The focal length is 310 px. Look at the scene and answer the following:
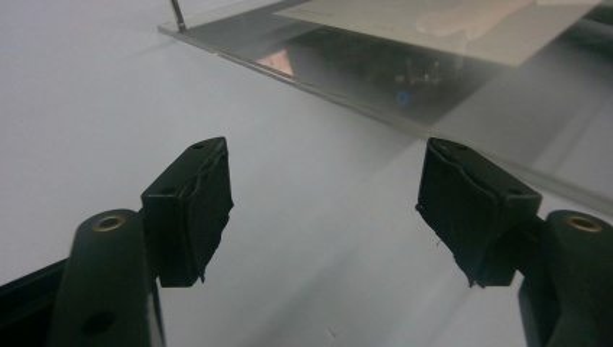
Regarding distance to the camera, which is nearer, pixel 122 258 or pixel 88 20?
pixel 122 258

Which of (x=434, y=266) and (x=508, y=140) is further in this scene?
(x=508, y=140)

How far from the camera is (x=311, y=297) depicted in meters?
0.145

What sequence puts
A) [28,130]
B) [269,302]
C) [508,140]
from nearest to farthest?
[269,302]
[28,130]
[508,140]

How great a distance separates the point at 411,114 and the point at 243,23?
0.170 m

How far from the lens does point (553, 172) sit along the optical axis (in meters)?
0.210

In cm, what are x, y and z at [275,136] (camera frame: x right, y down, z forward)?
(-2.0, -2.4, 20.3)

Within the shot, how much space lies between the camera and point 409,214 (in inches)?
7.00

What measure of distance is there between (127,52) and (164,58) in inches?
1.12

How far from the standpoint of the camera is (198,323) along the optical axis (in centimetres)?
13.3

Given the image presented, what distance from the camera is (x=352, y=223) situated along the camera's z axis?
0.559ft

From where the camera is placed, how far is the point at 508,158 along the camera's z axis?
0.214 metres

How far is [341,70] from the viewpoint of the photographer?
25.4 centimetres

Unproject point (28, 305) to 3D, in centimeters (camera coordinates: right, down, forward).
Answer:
(-5.5, 2.6, 6.2)

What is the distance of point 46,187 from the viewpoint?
164mm

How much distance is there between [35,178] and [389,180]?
0.197m

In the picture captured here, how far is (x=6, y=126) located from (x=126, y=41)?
0.106 metres
